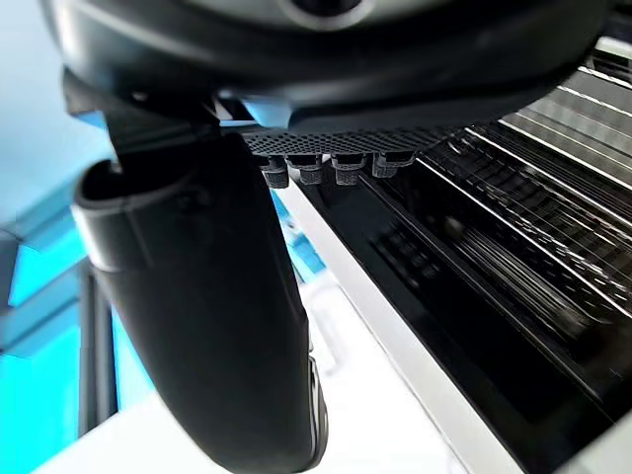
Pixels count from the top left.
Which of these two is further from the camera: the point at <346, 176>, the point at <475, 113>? The point at <346, 176>.
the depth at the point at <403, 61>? 42 mm.
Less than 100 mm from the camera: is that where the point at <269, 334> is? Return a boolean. True
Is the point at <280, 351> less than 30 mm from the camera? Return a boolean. False
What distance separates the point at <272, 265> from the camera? 62 mm.
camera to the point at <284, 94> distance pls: 47 mm.
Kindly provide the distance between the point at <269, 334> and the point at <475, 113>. 57 mm.
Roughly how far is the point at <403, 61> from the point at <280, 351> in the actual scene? 58 mm.
